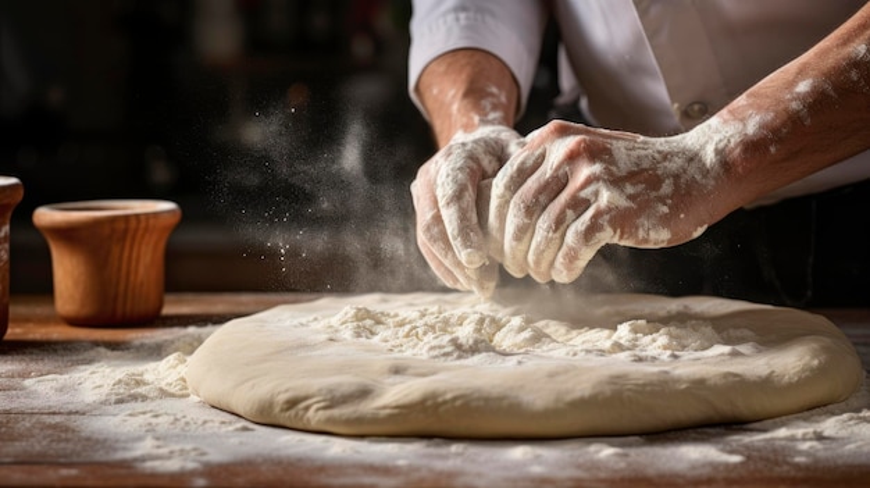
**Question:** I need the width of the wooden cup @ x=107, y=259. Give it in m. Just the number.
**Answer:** 0.083

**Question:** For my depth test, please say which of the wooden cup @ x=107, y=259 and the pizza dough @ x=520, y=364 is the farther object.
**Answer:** wooden cup

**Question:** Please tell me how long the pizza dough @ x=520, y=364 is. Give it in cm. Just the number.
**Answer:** 35.9

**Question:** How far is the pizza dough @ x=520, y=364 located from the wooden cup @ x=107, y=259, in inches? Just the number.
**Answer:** 13.5

